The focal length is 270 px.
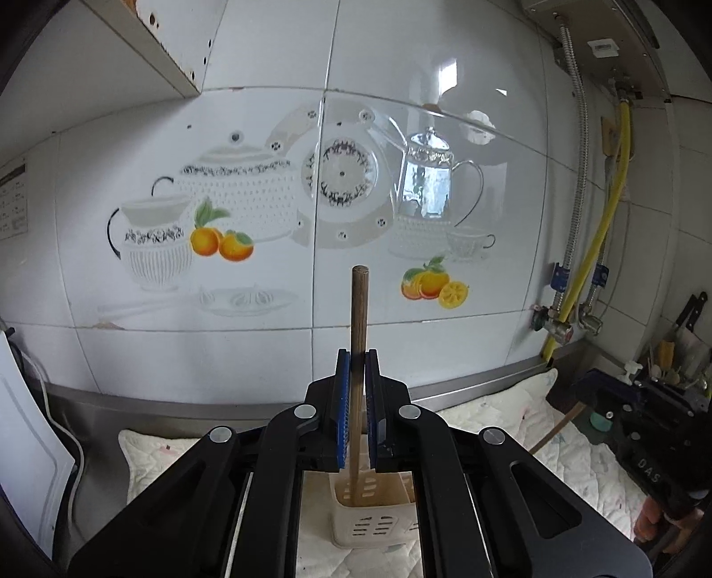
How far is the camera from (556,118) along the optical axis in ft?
0.958

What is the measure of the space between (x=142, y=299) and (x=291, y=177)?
0.682ft

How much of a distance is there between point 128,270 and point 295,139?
0.733 ft

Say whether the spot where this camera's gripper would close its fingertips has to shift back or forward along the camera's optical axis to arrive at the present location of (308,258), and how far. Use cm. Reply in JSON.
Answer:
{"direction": "forward", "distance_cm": 14.1}

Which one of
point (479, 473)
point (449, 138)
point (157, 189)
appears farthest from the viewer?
point (449, 138)

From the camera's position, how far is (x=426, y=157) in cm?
26.8

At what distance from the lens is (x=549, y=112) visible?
286mm

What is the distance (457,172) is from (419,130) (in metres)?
0.066

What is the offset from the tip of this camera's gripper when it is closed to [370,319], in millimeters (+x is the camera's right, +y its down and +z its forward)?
(13, 2, 186)

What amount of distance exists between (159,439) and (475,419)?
0.482m

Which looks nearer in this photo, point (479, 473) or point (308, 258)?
point (479, 473)

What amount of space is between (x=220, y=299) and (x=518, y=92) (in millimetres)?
467

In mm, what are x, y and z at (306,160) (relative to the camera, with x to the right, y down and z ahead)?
(-50, -121, 237)

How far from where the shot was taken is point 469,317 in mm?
361

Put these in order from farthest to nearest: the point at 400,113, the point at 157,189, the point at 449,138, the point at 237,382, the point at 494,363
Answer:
the point at 494,363 → the point at 237,382 → the point at 449,138 → the point at 400,113 → the point at 157,189

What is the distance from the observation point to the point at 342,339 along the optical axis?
1.035 ft

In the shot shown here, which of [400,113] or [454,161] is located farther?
[454,161]

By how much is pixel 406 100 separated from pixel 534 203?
23.9 cm

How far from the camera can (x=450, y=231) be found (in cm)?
30.6

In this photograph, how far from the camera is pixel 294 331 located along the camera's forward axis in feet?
0.967

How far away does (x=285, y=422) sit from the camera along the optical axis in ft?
0.236

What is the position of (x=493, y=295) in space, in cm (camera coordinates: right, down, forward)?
(19.4, 1.1, 36.1)

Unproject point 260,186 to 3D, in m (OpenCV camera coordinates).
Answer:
(-0.092, -0.095, 0.234)

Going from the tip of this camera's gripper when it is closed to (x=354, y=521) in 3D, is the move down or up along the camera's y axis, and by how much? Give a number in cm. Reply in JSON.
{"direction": "down", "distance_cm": 17.8}

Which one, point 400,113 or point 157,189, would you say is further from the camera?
point 400,113

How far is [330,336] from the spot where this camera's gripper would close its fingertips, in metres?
0.183

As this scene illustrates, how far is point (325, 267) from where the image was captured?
0.280 meters
